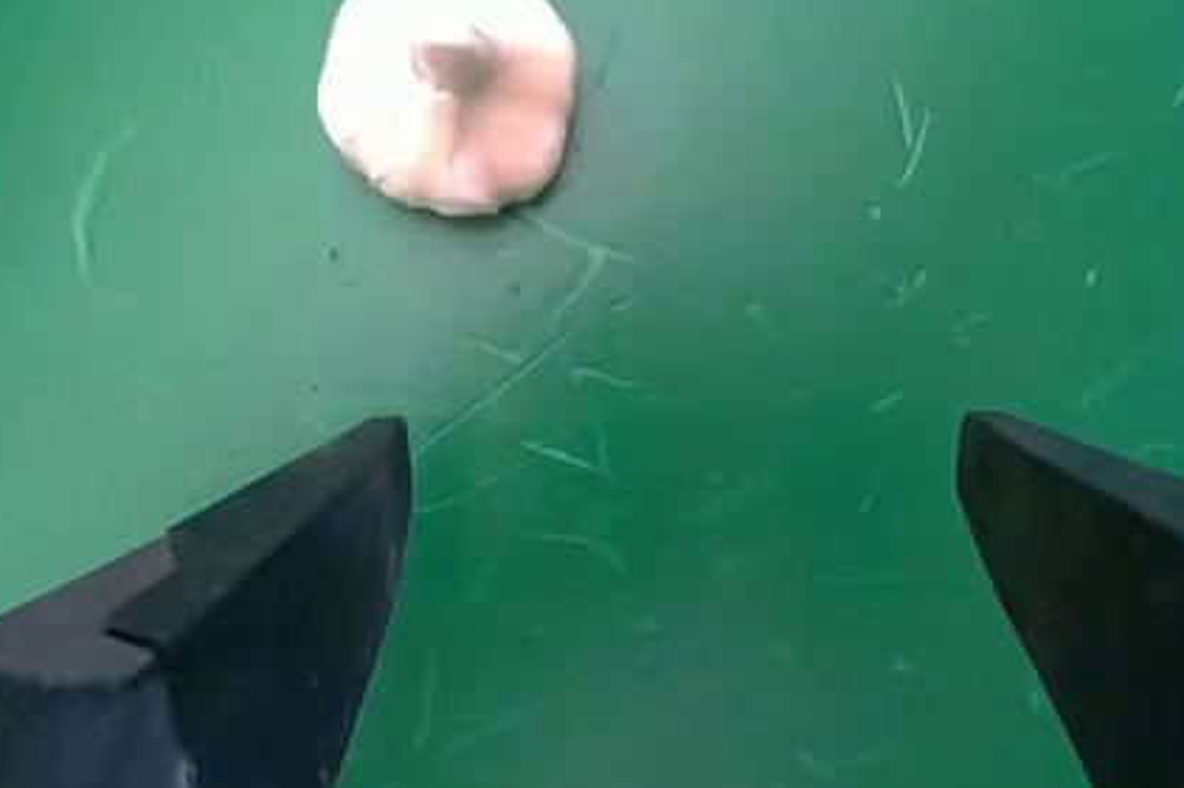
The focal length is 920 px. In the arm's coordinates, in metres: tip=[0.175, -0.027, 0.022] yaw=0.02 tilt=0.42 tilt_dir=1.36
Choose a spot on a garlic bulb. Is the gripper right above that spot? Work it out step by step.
Garlic bulb: pixel (445, 88)
Where the gripper would land: (637, 442)
Error right in the image ≈ -0.029 m
Error up in the image ≈ 0.050 m
Image right, in the arm's axes = (cos(yaw), sin(yaw)) = (cos(0.02), sin(0.02)) = (1.000, 0.020)
Image up, in the arm's axes = (-sin(yaw), cos(yaw)) = (-0.020, 1.000)
Move = error right · image right + error up · image up = -0.029 · (1.000, 0.020) + 0.050 · (-0.020, 1.000) = (-0.030, 0.049) m
Target = tip + move = (0.175, -0.027) + (-0.030, 0.049) = (0.145, 0.022) m
Length of the move = √((-0.030)² + 0.049²) = 0.057 m
Lined up (within 0.02 m)? 0.057 ≥ 0.02, so no
